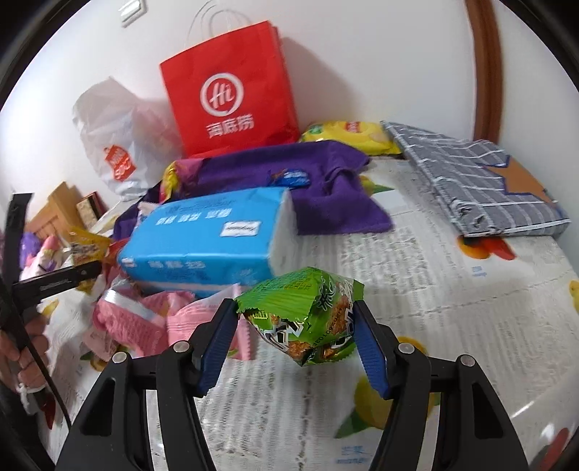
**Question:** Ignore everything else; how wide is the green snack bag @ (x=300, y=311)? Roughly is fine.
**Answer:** around 6 cm

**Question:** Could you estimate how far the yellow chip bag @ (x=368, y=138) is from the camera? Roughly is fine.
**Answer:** around 35 cm

